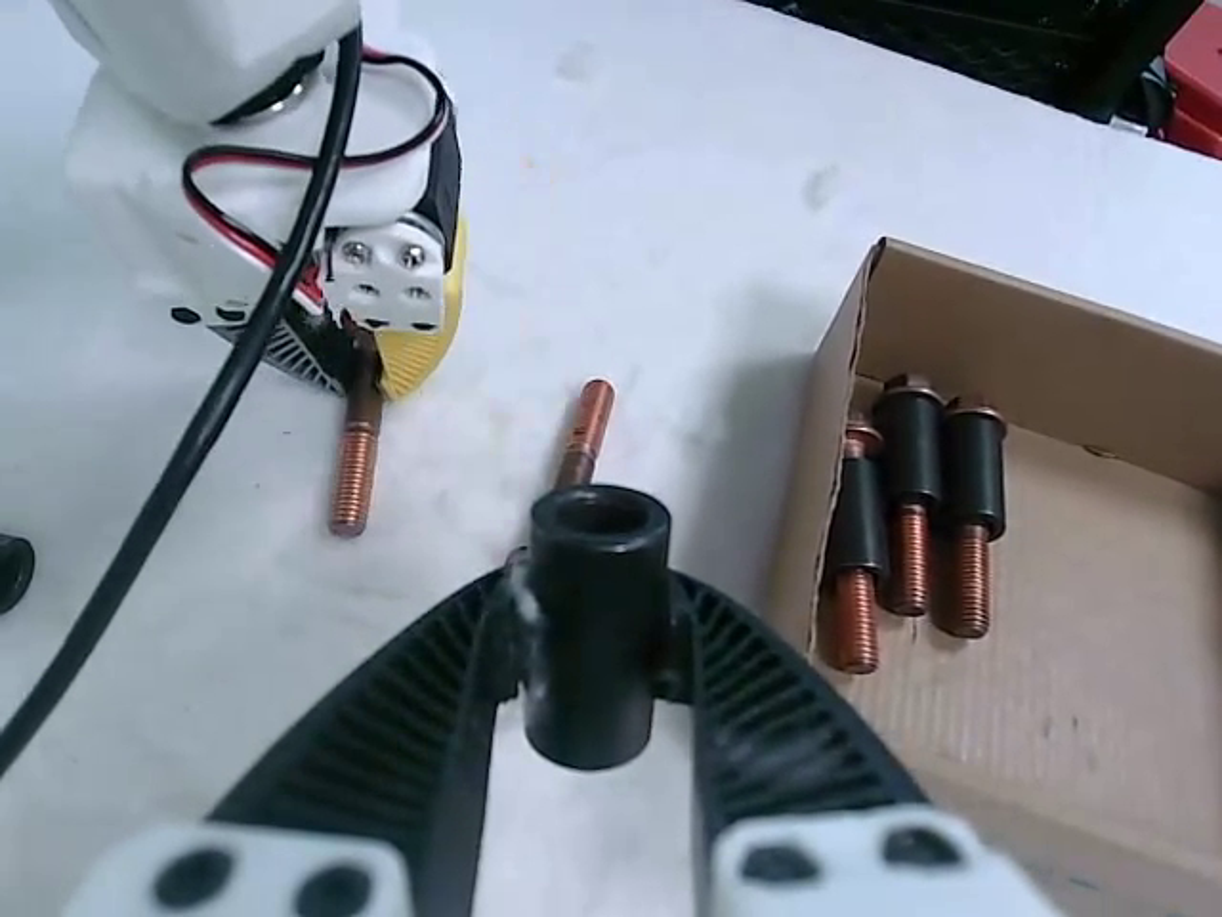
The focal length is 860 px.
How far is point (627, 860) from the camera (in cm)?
18.8
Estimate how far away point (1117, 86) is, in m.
0.57
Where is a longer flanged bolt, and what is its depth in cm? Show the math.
Position in the image: (974, 428)
Edges: (948, 516), (1005, 519)
Size in pixels = √((1005 − 948)² + (519 − 516)²) = 57 px
Actual size ≈ 1.5 cm
Depth = focal length × actual size ÷ size in pixels = 860 × 1.5 ÷ 57 = 22.6 cm
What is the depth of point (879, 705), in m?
0.22
